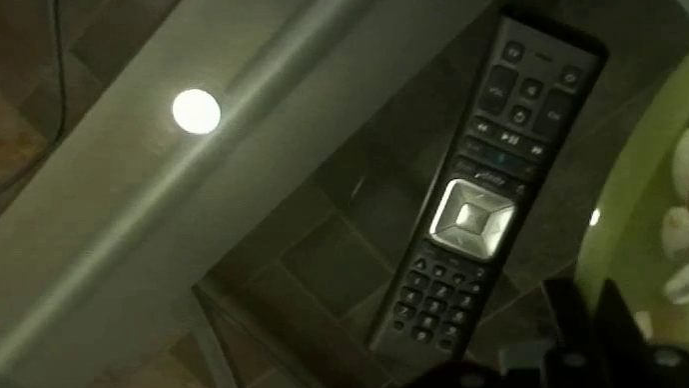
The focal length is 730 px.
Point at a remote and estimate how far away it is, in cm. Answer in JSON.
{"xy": [536, 78], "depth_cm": 31.7}
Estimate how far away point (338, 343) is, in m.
1.295
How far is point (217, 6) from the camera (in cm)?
35.6
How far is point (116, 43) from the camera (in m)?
1.167
